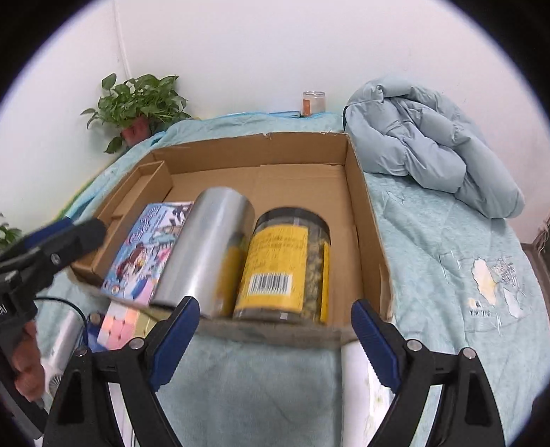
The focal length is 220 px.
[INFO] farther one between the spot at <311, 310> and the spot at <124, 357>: The spot at <311, 310>.
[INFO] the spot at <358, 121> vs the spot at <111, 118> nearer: The spot at <358, 121>.
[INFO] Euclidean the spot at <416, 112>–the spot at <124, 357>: 53.0cm.
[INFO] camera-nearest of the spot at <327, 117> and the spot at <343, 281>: The spot at <343, 281>.
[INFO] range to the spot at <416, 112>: 33.5cm.
